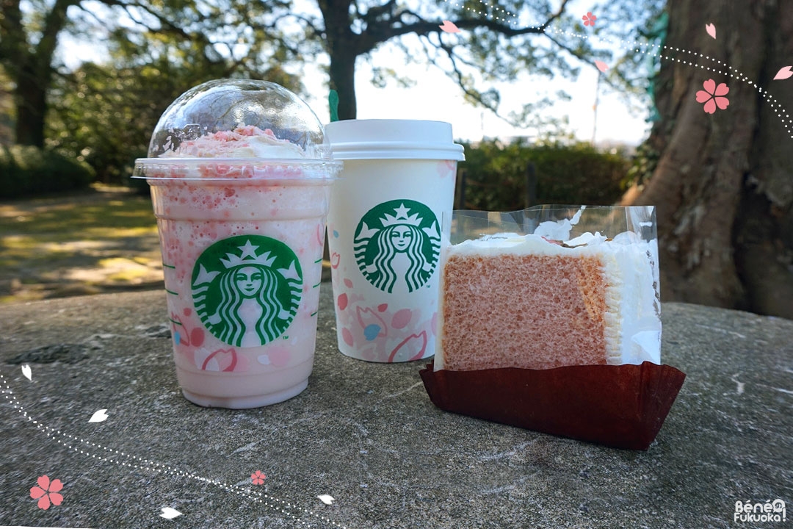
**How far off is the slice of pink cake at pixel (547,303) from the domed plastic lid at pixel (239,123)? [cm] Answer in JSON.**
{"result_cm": 17.1}

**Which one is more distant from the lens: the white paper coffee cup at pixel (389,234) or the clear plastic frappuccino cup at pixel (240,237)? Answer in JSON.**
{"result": "white paper coffee cup"}

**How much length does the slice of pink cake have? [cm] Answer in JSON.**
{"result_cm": 9.9}

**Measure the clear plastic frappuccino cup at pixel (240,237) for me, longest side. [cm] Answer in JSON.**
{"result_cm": 15.4}

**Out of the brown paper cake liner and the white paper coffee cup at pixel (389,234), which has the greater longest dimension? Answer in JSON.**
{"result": "white paper coffee cup"}

